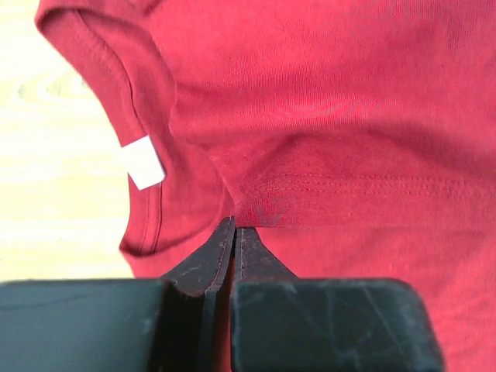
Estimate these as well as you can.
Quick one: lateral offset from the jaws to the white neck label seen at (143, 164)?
Should be 5.9 centimeters to the left.
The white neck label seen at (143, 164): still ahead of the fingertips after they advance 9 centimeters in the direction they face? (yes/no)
no
